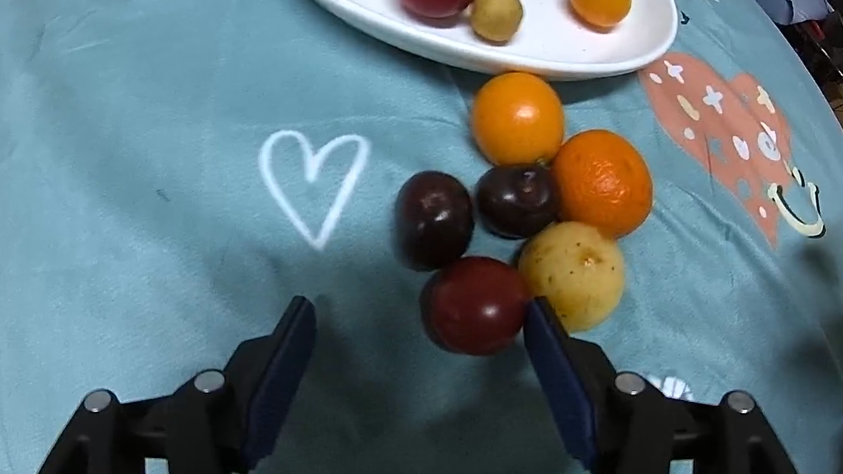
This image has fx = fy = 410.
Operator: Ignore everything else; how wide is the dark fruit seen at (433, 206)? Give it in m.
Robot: I'd say 0.026 m.
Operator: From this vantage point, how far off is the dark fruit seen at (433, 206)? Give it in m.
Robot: The dark fruit seen at (433, 206) sits about 0.127 m away.
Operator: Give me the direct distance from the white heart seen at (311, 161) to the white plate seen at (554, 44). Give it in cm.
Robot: It comes to 14.0 cm.
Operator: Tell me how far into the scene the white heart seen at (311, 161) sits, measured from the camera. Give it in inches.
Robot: Estimated at 6.1 in.
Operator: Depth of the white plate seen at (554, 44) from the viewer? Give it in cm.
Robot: It's about 19.7 cm away.
